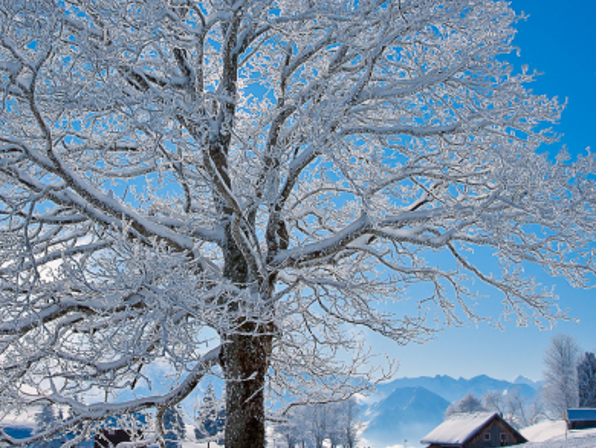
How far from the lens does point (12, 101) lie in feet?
21.1

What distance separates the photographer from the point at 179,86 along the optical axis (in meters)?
7.10

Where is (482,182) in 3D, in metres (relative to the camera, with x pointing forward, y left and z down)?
(7.12, -2.15, -0.53)

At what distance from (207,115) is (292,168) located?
1.30 m

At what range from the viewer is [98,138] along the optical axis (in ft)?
22.9

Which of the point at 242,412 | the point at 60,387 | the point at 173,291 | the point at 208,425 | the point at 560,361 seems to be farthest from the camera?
the point at 560,361

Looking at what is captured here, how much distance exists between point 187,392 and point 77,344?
2.00 m

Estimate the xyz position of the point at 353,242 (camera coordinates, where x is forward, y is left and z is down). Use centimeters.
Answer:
(791, -71, 21)

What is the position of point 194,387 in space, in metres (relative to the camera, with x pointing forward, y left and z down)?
(7.60, 1.40, 2.14)

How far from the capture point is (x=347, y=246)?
306 inches

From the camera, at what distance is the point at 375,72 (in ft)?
23.6

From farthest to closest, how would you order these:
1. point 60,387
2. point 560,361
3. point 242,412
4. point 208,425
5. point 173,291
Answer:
point 560,361, point 208,425, point 242,412, point 60,387, point 173,291

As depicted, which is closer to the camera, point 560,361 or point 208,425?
point 208,425

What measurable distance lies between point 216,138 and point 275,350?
147 inches

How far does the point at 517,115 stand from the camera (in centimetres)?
712

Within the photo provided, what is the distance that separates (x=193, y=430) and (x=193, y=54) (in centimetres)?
636

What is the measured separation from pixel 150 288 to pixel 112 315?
35.6 inches

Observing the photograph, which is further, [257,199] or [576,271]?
[576,271]

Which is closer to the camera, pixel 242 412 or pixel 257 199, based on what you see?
pixel 257 199

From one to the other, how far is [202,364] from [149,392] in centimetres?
102

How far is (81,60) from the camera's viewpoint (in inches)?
227

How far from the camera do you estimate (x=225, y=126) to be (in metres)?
6.75

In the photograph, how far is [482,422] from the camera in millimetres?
57207
